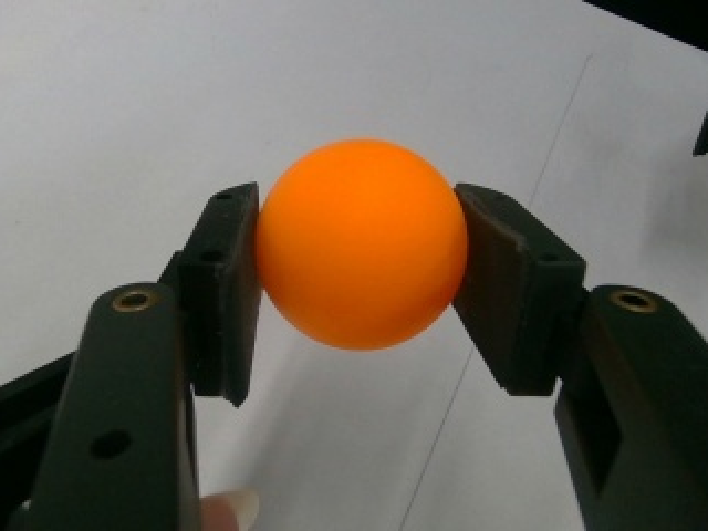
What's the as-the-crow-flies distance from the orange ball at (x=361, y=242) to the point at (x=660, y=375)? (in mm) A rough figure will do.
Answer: 49 millimetres
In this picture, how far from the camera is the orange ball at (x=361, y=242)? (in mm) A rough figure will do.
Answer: 89 millimetres
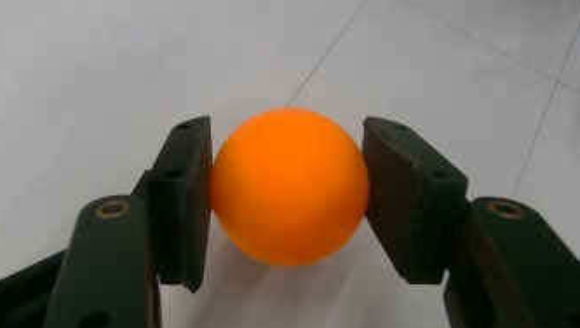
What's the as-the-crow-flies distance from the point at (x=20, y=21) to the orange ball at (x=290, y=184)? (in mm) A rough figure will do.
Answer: 144 millimetres
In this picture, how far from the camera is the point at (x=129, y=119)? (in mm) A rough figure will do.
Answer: 138 millimetres
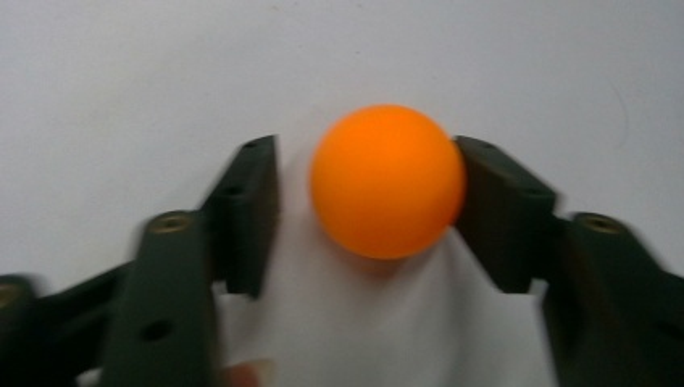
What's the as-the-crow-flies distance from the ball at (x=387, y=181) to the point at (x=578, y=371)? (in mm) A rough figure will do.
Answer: 51 millimetres
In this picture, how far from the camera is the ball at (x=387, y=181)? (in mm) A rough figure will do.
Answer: 81 millimetres
